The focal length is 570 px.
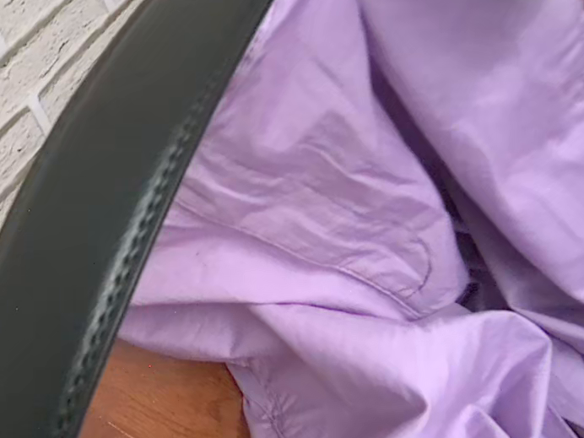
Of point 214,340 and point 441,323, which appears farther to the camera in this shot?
point 214,340

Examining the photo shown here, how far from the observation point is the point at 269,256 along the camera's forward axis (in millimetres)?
274

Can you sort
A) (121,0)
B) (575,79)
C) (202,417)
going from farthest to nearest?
1. (121,0)
2. (202,417)
3. (575,79)

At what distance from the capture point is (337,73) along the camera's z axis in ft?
0.698

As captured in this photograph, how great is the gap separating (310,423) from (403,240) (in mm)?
101

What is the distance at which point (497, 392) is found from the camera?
0.282 metres

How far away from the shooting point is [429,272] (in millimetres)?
289

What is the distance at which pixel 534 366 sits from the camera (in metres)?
0.288

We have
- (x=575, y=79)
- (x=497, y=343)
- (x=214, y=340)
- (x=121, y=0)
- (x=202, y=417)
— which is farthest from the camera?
(x=121, y=0)

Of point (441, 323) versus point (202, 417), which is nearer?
point (441, 323)

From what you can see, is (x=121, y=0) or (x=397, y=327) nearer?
(x=397, y=327)

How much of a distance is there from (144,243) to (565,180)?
22.9 cm

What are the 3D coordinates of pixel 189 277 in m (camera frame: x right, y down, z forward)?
(-0.051, 0.027, 0.276)

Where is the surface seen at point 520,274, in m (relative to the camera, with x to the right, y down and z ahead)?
(0.102, 0.027, 0.309)

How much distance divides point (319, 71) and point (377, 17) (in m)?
0.030

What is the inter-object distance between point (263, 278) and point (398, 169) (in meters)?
0.074

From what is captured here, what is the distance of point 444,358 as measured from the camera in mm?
259

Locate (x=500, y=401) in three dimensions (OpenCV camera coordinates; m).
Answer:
(0.088, 0.078, 0.281)

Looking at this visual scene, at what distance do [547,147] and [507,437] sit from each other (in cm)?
11.3

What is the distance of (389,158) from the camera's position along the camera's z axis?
241 millimetres

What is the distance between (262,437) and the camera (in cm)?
31.6

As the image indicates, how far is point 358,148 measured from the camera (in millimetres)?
230

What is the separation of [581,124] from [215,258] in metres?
0.154
